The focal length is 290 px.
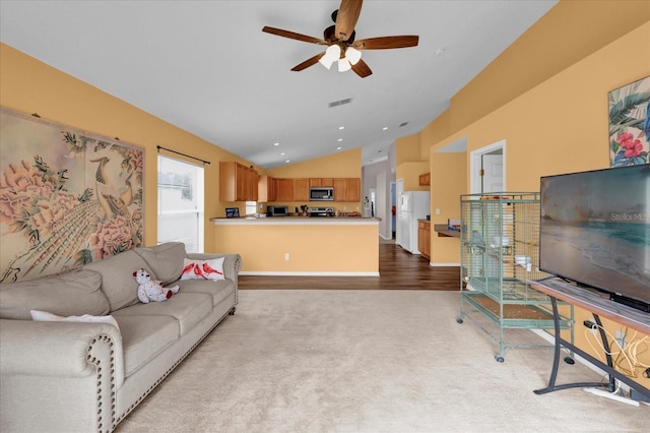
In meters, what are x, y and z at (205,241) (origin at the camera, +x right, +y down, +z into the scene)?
(-2.04, 0.43, 4.92)

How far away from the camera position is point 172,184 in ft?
13.2

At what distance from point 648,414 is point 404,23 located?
11.4ft

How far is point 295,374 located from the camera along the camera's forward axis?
7.41 feet

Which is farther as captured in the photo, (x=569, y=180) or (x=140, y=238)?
(x=140, y=238)

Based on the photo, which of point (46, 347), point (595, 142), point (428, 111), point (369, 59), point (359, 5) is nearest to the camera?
point (46, 347)

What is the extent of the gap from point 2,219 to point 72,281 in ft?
1.90

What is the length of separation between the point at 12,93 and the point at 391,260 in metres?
6.50

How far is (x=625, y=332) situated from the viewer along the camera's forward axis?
2.08 m

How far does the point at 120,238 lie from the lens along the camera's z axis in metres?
2.93

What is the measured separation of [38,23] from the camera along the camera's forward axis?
1755 mm

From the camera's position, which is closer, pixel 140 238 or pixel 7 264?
pixel 7 264

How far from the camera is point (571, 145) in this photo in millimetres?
2633

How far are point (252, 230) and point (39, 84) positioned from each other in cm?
360

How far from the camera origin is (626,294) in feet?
5.12

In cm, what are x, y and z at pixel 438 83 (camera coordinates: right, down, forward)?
(180, -210, 456)

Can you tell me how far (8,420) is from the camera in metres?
1.51

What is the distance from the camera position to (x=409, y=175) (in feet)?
26.3

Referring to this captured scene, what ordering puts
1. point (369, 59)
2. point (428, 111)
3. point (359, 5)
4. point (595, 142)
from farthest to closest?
1. point (428, 111)
2. point (369, 59)
3. point (595, 142)
4. point (359, 5)

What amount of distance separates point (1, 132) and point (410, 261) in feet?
21.8

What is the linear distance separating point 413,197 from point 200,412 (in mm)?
6943

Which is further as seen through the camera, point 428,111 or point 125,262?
point 428,111

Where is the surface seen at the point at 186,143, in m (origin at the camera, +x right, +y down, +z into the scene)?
(-2.02, -1.06, 4.18)
